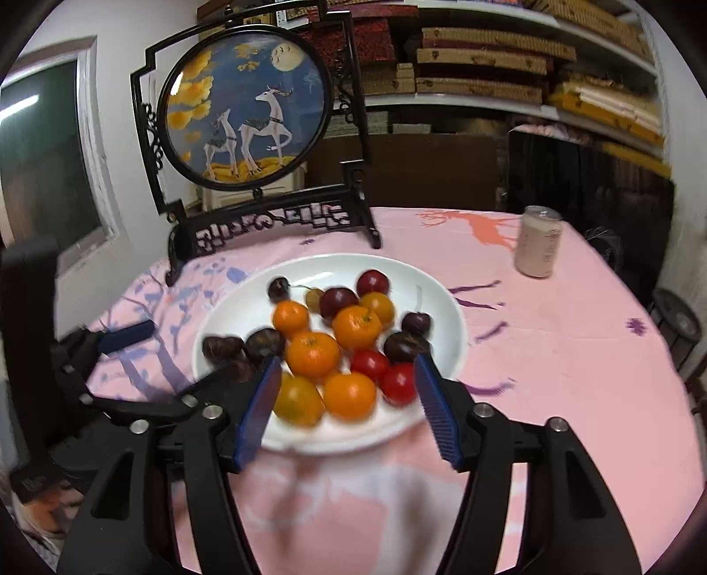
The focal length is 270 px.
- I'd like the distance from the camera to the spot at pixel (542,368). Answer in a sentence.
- Seen from the camera, the spot at pixel (542,368) lies at a depth of 8 inches.
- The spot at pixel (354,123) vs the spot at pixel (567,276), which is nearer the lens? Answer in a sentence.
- When the spot at pixel (354,123) and the spot at pixel (567,276) are compared by distance to the camera, the closer is the spot at pixel (567,276).
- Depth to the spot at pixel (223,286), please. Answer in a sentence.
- From the look of it, the spot at pixel (223,286) is 15 inches from the camera.
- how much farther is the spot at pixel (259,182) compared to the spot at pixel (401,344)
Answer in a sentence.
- The difference in camera distance, the spot at pixel (259,182) minus the spot at pixel (401,344), is 9 inches.
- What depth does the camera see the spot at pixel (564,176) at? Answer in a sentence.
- Looking through the camera, the spot at pixel (564,176) is about 29 inches away.
